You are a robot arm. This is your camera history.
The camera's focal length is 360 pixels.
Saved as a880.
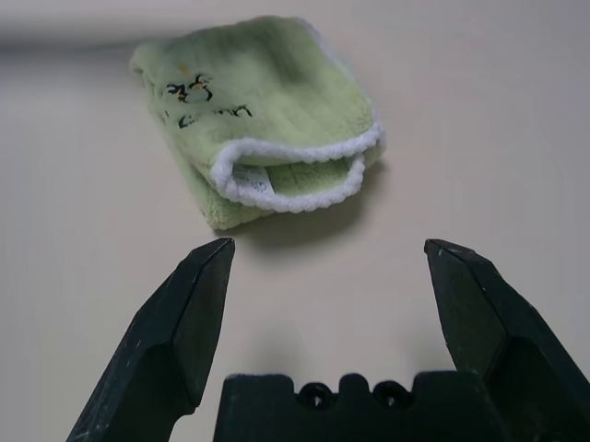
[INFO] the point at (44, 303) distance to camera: 190 mm.
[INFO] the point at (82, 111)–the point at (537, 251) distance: 342 mm.
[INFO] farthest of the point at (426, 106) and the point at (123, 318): The point at (426, 106).
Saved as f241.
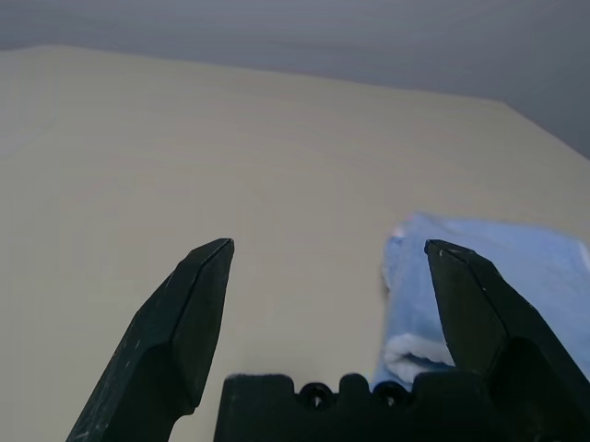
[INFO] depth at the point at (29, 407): 165 mm.
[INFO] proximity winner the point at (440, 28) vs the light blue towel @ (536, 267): The light blue towel @ (536, 267).
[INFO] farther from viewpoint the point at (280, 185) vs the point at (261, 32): The point at (261, 32).
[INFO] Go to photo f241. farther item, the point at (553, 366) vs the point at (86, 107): The point at (86, 107).
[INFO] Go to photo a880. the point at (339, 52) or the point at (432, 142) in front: The point at (432, 142).
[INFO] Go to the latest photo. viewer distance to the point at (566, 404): 65 mm.
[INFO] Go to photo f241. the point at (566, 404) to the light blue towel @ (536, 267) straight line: 225 mm.
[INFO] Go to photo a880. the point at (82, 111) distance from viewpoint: 270 mm.
